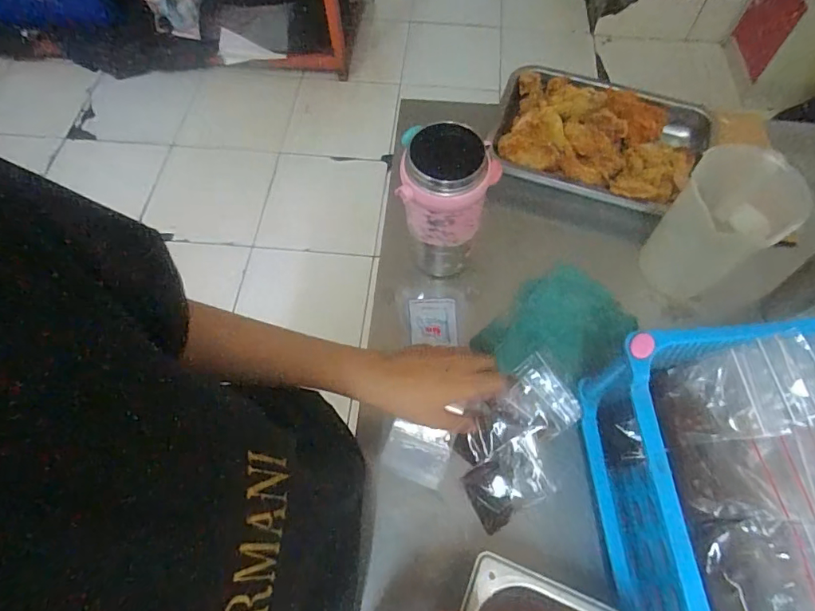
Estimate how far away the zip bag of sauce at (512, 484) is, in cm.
53.5
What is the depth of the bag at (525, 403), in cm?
55.8
